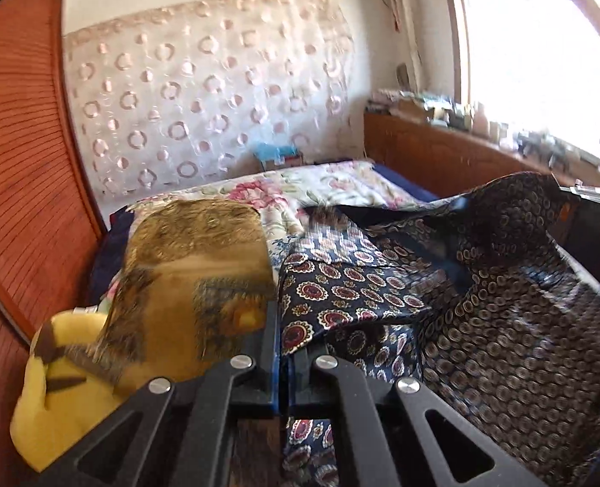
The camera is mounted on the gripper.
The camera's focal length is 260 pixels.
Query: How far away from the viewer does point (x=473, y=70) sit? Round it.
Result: 4 ft
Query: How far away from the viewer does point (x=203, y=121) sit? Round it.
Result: 6 ft
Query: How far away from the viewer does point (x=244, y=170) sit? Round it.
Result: 7 ft
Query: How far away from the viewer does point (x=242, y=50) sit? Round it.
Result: 5 ft
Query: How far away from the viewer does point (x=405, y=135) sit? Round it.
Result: 6 ft
